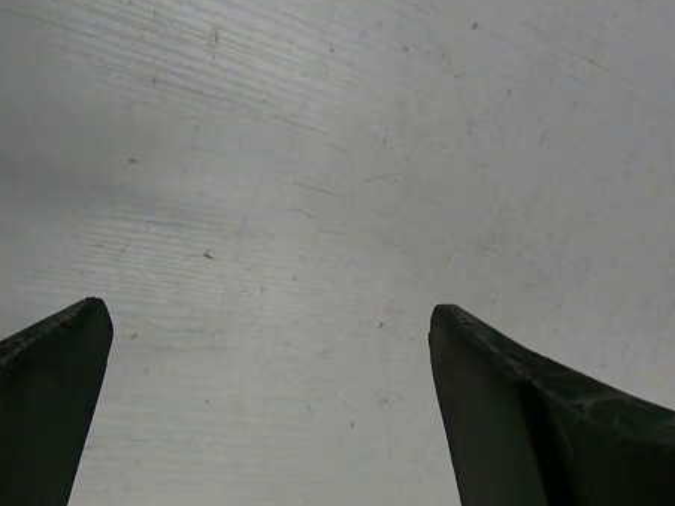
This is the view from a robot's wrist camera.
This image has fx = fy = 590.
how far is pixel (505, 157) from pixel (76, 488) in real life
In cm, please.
I get 24.0 cm.
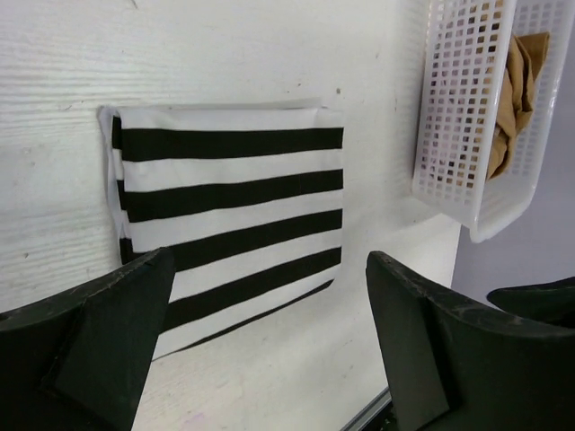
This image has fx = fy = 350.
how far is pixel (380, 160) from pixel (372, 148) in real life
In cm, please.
I get 2.5 cm.
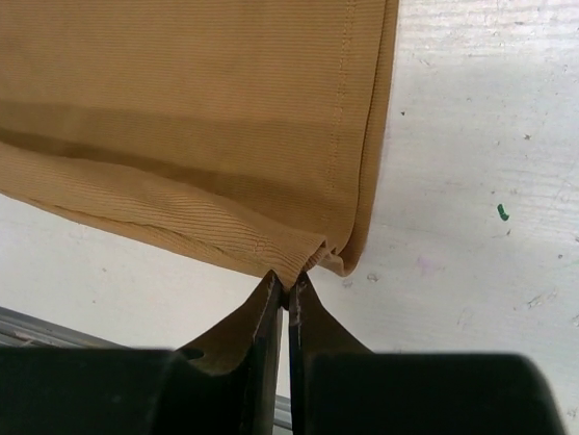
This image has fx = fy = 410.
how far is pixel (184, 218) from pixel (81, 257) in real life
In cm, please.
I get 18.4 cm.
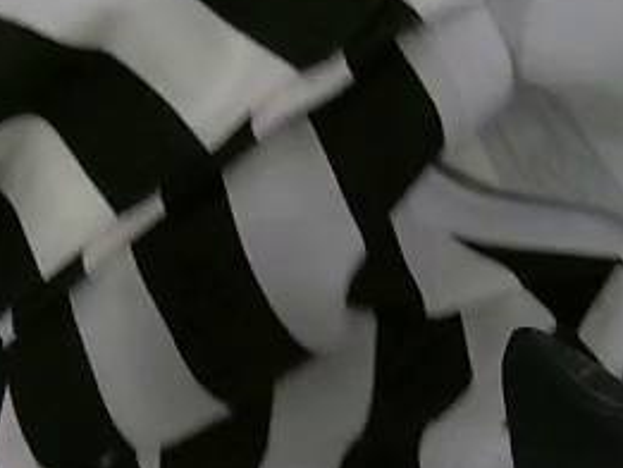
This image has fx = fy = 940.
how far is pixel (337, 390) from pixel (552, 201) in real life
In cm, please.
I get 5.7 cm.
